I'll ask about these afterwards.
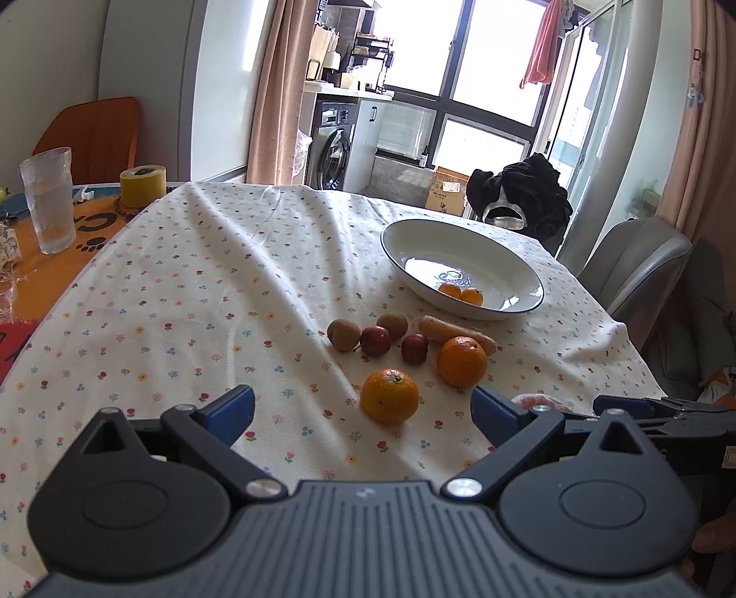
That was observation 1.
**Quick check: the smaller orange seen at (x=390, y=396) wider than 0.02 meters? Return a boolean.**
true

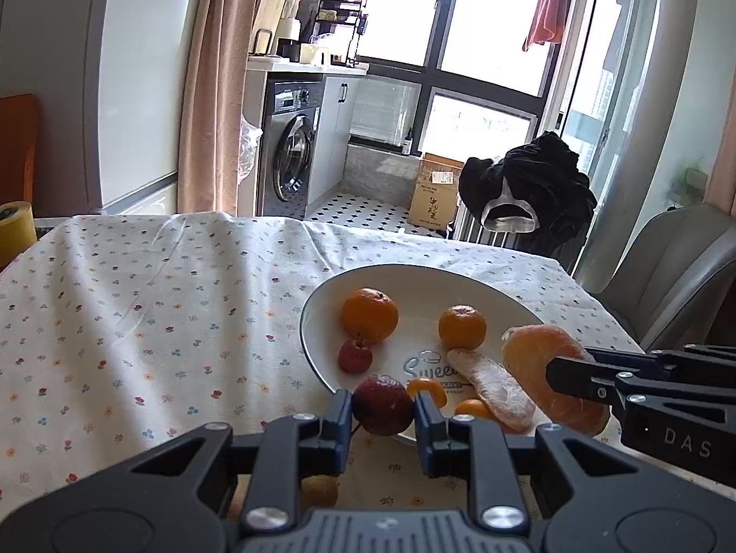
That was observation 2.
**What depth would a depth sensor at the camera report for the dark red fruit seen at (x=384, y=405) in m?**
0.141 meters

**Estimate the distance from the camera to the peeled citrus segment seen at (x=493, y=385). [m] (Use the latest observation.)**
0.270 meters

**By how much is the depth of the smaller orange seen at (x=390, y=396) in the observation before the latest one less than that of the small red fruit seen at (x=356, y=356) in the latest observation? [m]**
0.061 meters

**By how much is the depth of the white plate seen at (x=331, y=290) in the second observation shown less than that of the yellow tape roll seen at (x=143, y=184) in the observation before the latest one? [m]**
0.104 meters

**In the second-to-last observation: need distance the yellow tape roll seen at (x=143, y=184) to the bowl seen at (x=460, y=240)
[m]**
0.488 meters

